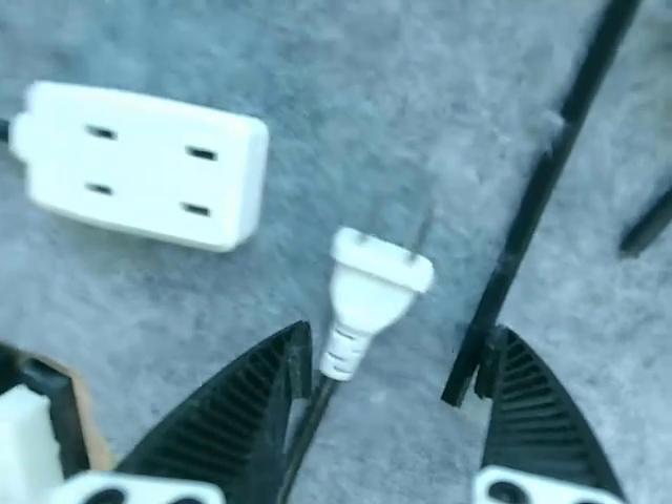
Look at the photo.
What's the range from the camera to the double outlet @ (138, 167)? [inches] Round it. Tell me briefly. Around 4 inches.
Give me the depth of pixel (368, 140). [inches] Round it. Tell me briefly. The camera is 4 inches from pixel (368, 140).
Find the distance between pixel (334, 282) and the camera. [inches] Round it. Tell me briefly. It's about 5 inches away.
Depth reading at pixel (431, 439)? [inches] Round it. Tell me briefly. I'd estimate 5 inches.
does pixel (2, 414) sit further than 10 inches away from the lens no
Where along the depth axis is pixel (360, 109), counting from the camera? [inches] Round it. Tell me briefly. About 4 inches.
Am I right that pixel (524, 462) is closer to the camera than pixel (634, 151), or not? yes
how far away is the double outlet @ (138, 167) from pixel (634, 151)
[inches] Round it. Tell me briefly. About 4 inches apart.
